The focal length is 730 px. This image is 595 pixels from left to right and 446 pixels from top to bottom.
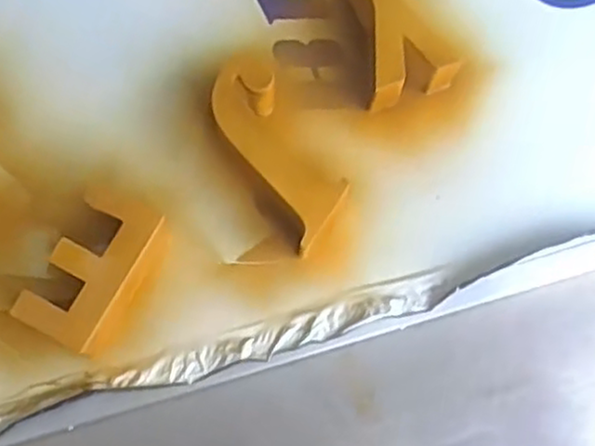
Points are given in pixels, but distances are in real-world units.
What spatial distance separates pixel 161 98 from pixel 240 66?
0.250 feet

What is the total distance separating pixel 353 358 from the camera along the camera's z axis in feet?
1.737

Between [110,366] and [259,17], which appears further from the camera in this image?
[259,17]

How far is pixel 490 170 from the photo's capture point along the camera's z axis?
556 mm

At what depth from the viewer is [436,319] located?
538 mm

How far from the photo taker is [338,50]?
58.9cm

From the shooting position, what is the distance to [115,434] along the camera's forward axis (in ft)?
1.652

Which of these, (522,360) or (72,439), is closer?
(72,439)

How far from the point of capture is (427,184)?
0.558 metres

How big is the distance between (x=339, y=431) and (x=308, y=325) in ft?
0.260

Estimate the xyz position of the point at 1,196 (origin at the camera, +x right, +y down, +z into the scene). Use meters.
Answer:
(-0.225, -0.020, 0.546)

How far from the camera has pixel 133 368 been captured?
0.506 meters

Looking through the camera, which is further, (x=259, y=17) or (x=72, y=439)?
(x=259, y=17)

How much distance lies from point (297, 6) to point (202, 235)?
0.683ft

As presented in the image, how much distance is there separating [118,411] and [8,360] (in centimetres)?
8.6

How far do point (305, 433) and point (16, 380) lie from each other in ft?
0.680

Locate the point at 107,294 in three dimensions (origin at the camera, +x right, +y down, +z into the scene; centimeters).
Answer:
(-12.7, 4.8, 48.3)

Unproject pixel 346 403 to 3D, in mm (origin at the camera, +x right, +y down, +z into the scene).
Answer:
(35, 130, 528)

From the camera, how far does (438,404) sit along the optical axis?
0.536 metres

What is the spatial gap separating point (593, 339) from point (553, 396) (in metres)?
0.054

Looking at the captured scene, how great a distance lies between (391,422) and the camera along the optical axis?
0.529 meters
